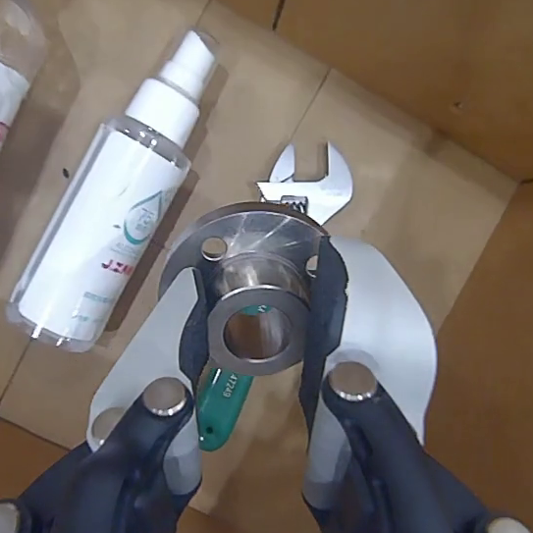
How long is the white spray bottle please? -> Approx. 13.6 centimetres.
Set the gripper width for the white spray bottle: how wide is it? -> Approx. 3.7 centimetres.
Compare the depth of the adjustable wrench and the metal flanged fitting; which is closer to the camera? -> The metal flanged fitting.
